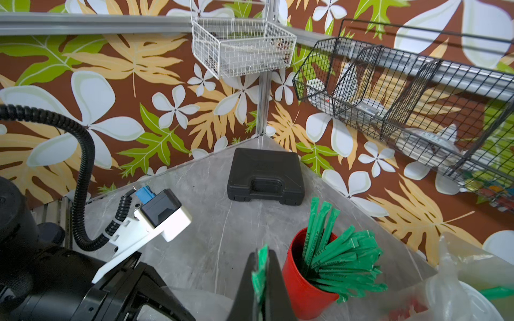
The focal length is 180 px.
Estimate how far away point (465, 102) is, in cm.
33.8
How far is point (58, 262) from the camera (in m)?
0.166
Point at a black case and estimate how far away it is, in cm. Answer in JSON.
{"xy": [265, 176], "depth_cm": 55.7}
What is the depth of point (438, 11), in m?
0.328
